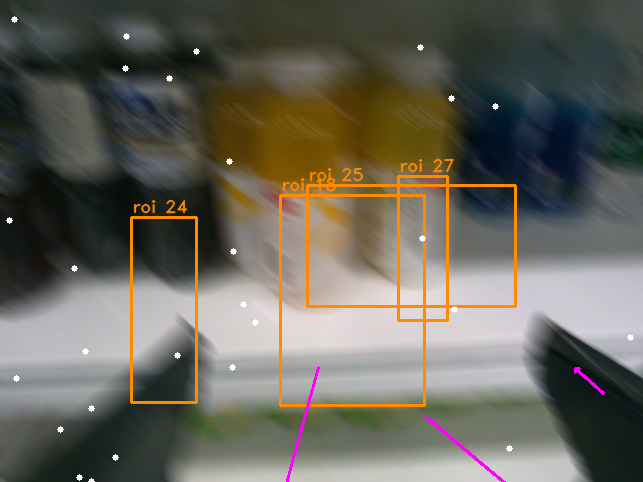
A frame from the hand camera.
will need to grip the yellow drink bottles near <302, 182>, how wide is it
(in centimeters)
Maybe 6.0 cm.
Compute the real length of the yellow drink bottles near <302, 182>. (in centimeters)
Around 18.2 cm, longest side.
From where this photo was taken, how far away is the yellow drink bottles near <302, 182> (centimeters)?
I'd say 28.0 cm.
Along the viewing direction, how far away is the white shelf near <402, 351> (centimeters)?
About 29.0 cm from the camera.
